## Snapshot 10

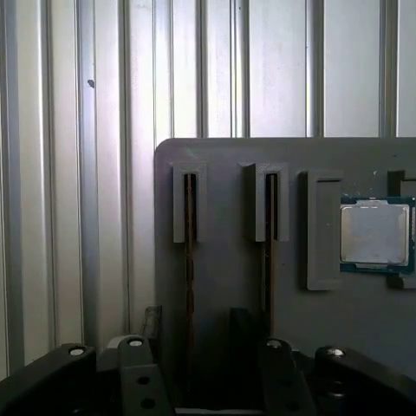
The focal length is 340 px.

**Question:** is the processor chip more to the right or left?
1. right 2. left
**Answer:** 1

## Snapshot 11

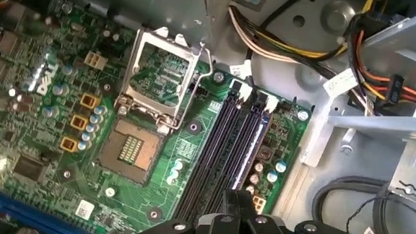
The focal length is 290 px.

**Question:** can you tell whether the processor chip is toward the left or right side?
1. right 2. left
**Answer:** 2

